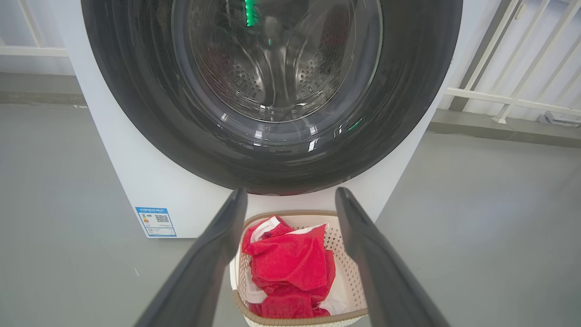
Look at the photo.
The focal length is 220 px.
Along the camera's viewing axis, how much farther is the point at <97, 246> than the point at <416, 91>? (Unit: metres) Roughly is fine. Tell me briefly. by 0.15 meters
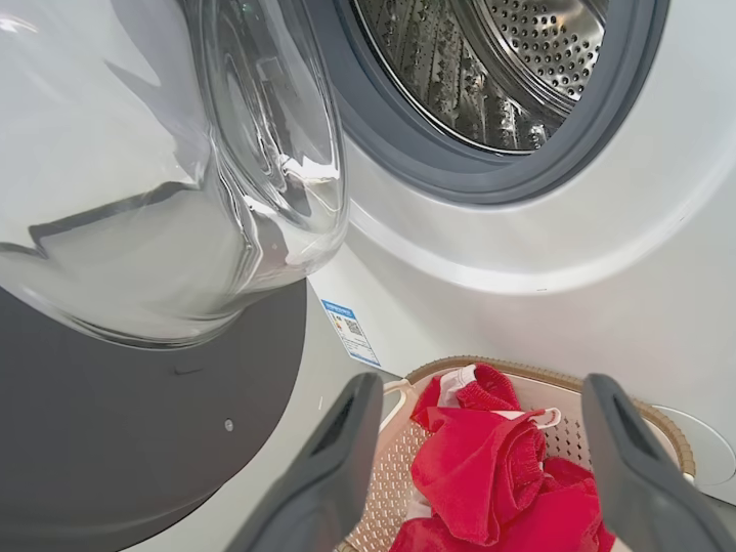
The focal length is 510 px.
Along the camera's viewing axis, how much farther is the point at <670, 418> than the point at <41, 540>? (Unit: metres) Roughly is fine. Tell me briefly. by 0.18 meters
